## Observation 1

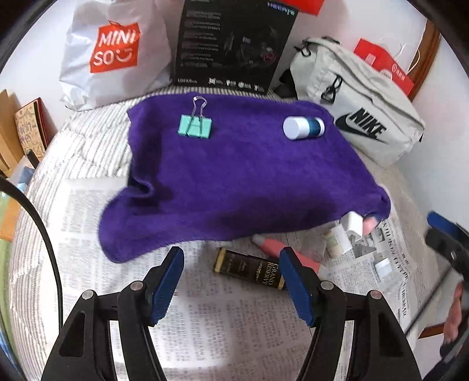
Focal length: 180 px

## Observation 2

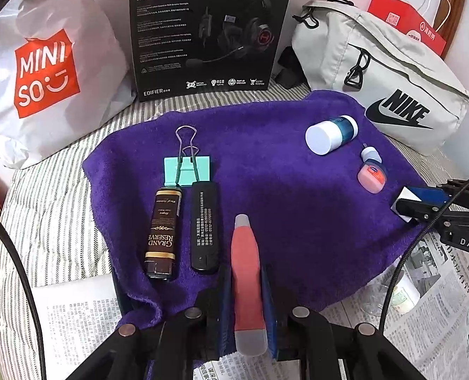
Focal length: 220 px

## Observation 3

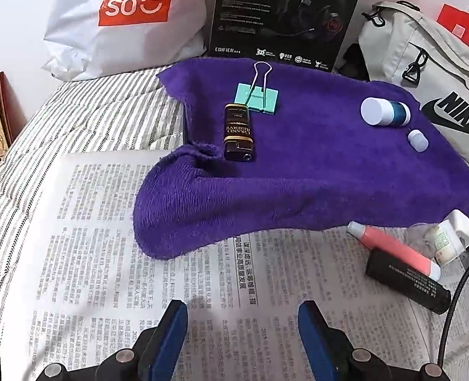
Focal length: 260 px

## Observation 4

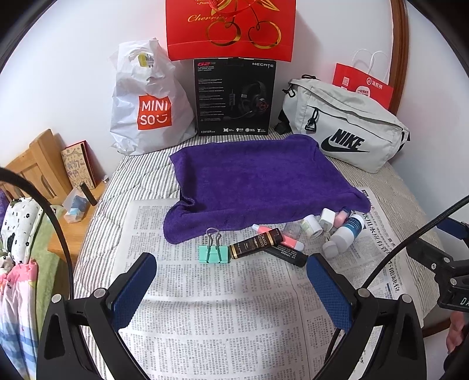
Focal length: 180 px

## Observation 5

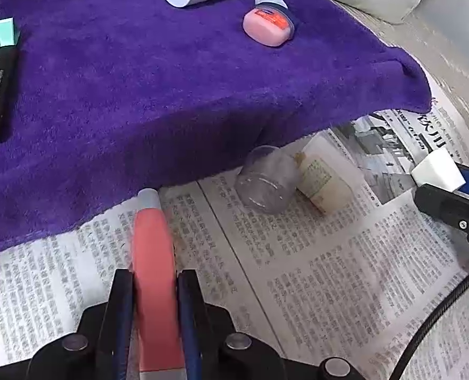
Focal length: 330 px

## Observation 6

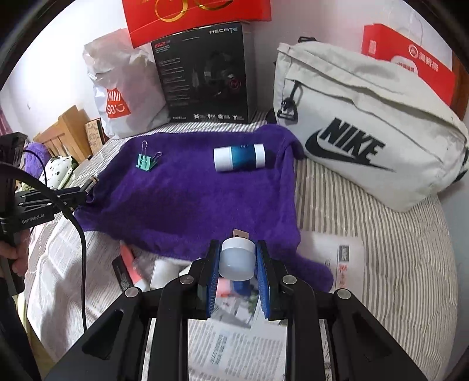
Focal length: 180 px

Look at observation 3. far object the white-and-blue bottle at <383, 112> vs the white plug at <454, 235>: the white-and-blue bottle
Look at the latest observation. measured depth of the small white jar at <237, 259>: 0.102 m
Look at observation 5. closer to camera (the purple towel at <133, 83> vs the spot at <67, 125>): the spot at <67, 125>
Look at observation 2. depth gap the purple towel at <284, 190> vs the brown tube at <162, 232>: 0.046 m
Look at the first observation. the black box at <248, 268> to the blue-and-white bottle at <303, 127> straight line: 0.224 m
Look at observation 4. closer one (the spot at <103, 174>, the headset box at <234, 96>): the headset box at <234, 96>
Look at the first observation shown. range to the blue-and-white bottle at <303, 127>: 0.247 m
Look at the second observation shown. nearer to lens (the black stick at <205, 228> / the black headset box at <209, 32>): the black stick
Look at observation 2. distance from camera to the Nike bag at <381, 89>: 0.249 m
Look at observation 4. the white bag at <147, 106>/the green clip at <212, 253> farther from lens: the white bag
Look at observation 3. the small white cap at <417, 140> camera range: 0.264 m
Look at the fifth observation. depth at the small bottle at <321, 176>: 0.148 m
